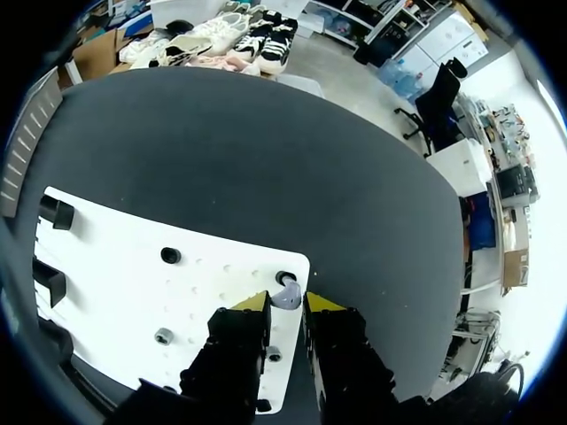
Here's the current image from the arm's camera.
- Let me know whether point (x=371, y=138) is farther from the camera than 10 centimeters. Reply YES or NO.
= YES
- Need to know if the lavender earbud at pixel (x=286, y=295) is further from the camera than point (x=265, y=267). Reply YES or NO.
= NO
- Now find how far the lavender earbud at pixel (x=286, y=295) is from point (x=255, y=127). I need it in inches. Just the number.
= 5.7
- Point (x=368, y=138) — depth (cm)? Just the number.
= 20.3
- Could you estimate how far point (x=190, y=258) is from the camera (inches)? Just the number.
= 4.5
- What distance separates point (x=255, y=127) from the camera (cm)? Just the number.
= 15.6
